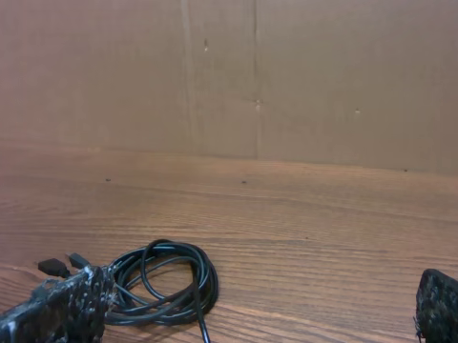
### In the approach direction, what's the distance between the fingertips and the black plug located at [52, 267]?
Roughly 20.7 centimeters.

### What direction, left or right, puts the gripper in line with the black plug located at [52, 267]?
Left.

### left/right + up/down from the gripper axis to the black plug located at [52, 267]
Left 25.6 centimeters, down 18.3 centimeters.

